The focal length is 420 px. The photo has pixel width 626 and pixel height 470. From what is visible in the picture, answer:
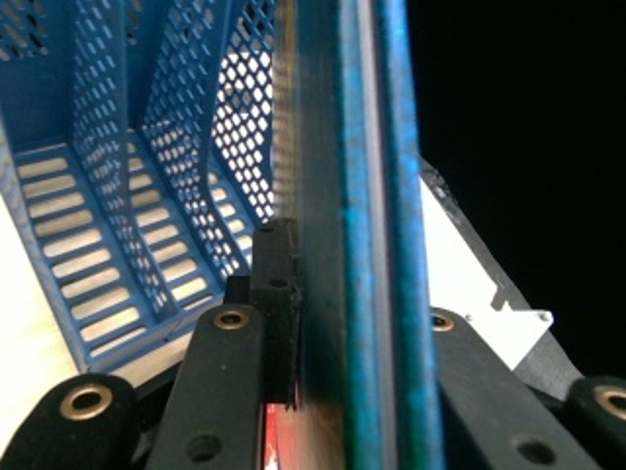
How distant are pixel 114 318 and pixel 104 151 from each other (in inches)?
6.54

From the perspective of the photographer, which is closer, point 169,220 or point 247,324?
point 247,324

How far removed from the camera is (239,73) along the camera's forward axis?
454 millimetres

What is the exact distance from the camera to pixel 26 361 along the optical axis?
36.0 centimetres

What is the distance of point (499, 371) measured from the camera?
0.07 metres

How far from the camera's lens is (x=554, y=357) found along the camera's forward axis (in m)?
1.60

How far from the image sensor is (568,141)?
38.66 inches

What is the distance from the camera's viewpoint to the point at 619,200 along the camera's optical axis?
3.124ft

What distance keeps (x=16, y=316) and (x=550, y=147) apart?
1074 mm

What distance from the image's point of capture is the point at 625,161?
0.91m

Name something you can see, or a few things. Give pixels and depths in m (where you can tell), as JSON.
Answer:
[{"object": "book", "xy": [358, 196]}, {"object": "rack", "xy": [83, 196], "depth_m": 0.445}]

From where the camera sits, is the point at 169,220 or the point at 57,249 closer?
the point at 57,249

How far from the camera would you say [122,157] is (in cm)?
34.2

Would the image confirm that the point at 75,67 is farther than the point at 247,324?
Yes

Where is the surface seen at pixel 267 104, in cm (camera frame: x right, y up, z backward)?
(-4.9, 13.7, -44.2)

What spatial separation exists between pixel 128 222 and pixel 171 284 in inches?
3.69

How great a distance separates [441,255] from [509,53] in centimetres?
61.2

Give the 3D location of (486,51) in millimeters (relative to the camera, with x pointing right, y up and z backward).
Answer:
(410, 438, -1052)
